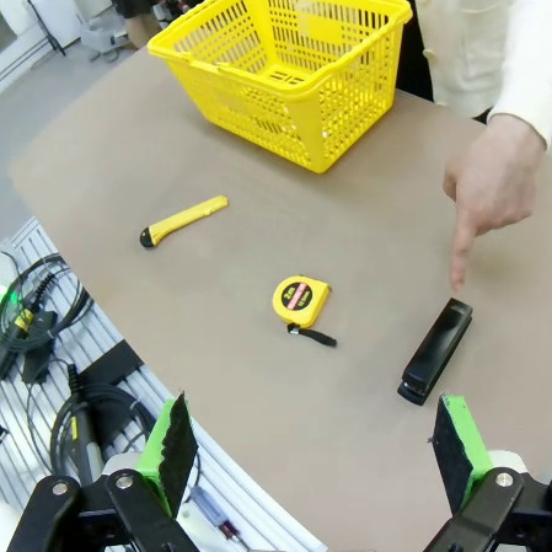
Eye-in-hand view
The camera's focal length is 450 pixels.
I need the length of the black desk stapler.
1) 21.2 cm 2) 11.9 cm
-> 2
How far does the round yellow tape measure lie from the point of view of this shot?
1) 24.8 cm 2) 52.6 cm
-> 2
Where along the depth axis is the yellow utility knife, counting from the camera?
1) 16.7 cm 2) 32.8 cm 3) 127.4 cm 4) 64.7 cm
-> 4
